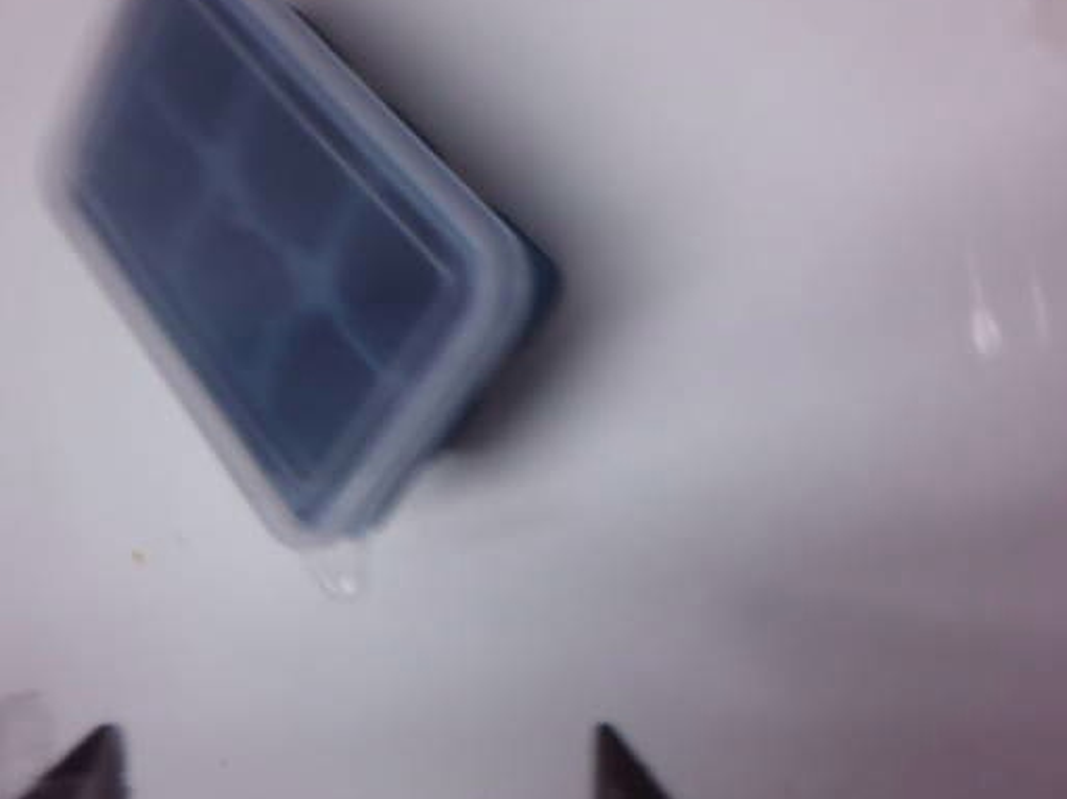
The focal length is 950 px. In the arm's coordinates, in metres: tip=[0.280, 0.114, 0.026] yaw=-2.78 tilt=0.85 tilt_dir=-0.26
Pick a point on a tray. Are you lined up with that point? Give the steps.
Tray: pixel (521, 293)
Where the gripper would land if lowered vertically: (720, 573)
Error right in the image ≈ -0.021 m
Error up in the image ≈ 0.044 m
Image right, in the arm's axes = (cos(yaw), sin(yaw)) = (cos(-2.78), sin(-2.78)) = (-0.935, -0.354)
Image up, in the arm's axes = (-sin(yaw), cos(yaw)) = (0.354, -0.935)
Move = error right × image right + error up × image up = -0.021 × (-0.935, -0.354) + 0.044 × (0.354, -0.935) = (0.035, -0.034) m
New position = tip + move = (0.280, 0.114) + (0.035, -0.034) = (0.315, 0.080) m
Distance to move = √(0.035² + (-0.034)²) = 0.049 m
Lined up (within 0.02 m)? 0.049 ≥ 0.02, so no
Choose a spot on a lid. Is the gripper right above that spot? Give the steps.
Lid: pixel (256, 308)
Where the gripper would land if lowered vertically: (720, 573)
Error right in the image ≈ -0.075 m
Error up in the image ≈ 0.040 m
Image right, in the arm's axes = (cos(yaw), sin(yaw)) = (cos(-2.78), sin(-2.78)) = (-0.935, -0.354)
Image up, in the arm's axes = (-sin(yaw), cos(yaw)) = (0.354, -0.935)
Move = error right × image right + error up × image up = -0.075 × (-0.935, -0.354) + 0.040 × (0.354, -0.935) = (0.084, -0.011) m
New position = tip + move = (0.280, 0.114) + (0.084, -0.011) = (0.364, 0.103) m
Distance to move = √(0.084² + (-0.011)²) = 0.085 m
Lined up (within 0.02 m)? 0.085 ≥ 0.02, so no
